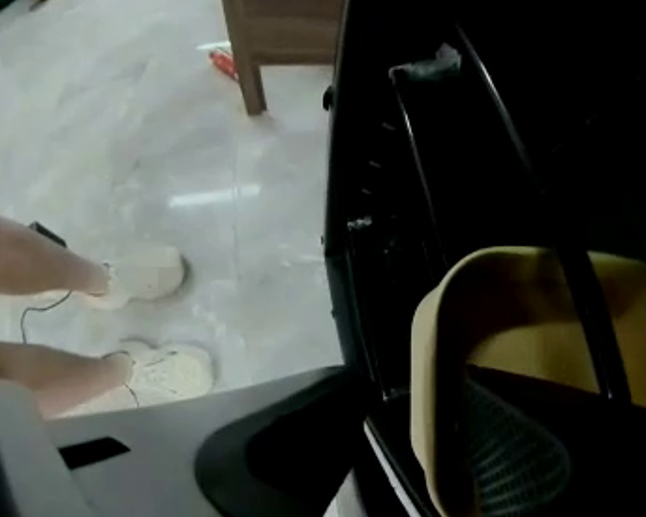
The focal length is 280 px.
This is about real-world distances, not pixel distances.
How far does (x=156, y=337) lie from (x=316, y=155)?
733 mm

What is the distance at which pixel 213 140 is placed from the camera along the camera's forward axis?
0.948 meters

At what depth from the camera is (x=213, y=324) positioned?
81.6 cm

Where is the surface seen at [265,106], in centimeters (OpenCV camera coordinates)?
(-22.7, -53.1, 96.2)

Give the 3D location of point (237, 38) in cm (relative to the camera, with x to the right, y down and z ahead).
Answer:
(-26.1, -56.0, 64.6)

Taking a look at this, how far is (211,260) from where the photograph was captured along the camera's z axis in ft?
2.806

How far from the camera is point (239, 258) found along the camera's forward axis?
85.6 centimetres

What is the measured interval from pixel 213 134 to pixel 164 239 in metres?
0.385

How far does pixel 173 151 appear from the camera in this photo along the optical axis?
0.940 meters

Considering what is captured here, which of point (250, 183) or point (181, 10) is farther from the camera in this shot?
point (181, 10)

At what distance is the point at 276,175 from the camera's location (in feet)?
3.007

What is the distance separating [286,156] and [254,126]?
173mm

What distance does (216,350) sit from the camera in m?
0.799

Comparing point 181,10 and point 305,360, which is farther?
point 181,10

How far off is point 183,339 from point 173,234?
1.001ft

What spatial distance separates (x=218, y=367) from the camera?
789 mm

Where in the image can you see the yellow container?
(556, 354)

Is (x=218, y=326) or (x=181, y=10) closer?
(x=218, y=326)
